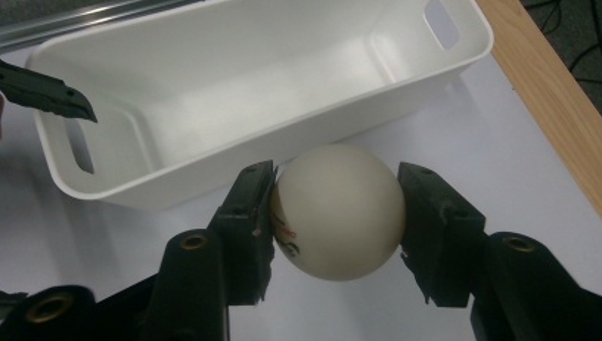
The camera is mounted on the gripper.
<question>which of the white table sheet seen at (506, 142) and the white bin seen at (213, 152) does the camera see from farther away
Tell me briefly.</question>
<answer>Probably the white table sheet.</answer>
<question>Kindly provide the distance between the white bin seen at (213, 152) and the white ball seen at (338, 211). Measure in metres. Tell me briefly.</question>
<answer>Approximately 0.110 m.</answer>
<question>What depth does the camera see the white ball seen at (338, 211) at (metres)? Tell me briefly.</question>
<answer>I'd say 0.082 m.</answer>
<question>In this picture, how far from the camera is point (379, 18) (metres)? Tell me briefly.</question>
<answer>I'd say 0.291 m.</answer>
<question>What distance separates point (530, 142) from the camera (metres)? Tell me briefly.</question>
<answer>I'd say 0.306 m.</answer>
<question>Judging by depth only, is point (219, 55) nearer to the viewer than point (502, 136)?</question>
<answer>Yes</answer>
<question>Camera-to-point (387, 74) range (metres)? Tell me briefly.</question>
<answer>Close to 0.305 m.</answer>
